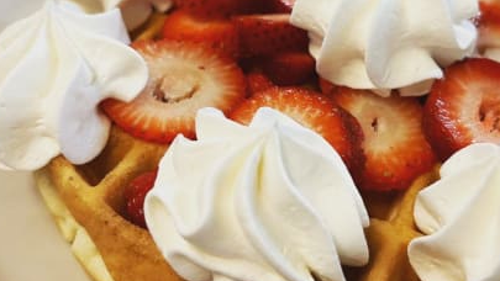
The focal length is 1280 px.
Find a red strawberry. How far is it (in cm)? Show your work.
Location: (177, 89)
Edges: (115, 122), (231, 61)
Size in the image = √((231 - 115)² + (122 - 61)²) = 131 px
Physical size ≈ 3.7 cm
Distance = focal length · physical size / size in the image = 1280 · 3.7 / 131 = 36.2 cm
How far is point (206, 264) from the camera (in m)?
0.318
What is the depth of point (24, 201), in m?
0.375
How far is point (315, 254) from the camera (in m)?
0.319
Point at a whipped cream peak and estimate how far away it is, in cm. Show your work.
Location: (258, 208)
Edges: (157, 176), (367, 245)
Size in the image = √((367 - 157)² + (245 - 176)²) = 221 px
Physical size ≈ 5.5 cm
Distance = focal length · physical size / size in the image = 1280 · 5.5 / 221 = 31.9 cm
